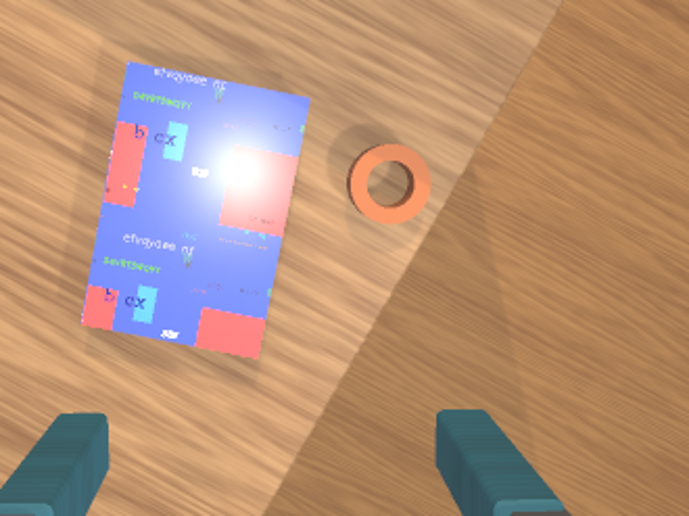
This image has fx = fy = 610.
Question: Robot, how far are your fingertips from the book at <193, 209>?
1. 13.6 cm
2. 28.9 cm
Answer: 2

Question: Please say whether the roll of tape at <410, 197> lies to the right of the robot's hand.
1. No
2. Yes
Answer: 2

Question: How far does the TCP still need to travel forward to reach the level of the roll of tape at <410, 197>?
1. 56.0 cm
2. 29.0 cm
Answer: 2

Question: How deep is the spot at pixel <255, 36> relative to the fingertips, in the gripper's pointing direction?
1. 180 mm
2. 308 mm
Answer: 2

